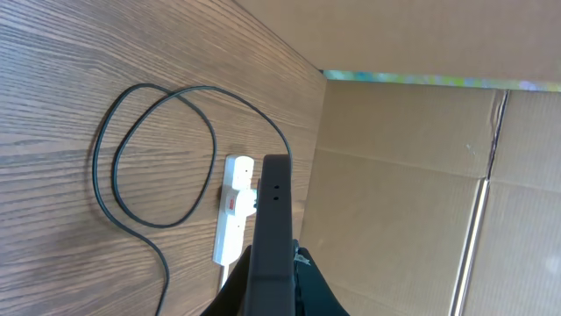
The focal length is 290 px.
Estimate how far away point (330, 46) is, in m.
0.610
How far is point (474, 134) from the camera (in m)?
0.682
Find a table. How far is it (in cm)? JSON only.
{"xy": [53, 53], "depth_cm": 27.2}
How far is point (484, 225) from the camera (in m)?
0.667
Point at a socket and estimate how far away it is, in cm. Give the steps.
Pixel: (230, 219)
Edge pixels: (229, 263), (244, 156)
Size in the image = √((244 − 229)² + (263 − 156)²) = 108 px
Physical size ≈ 20.8 cm
Depth = focal length × physical size ÷ size in the image = 290 × 20.8 ÷ 108 = 55.9 cm
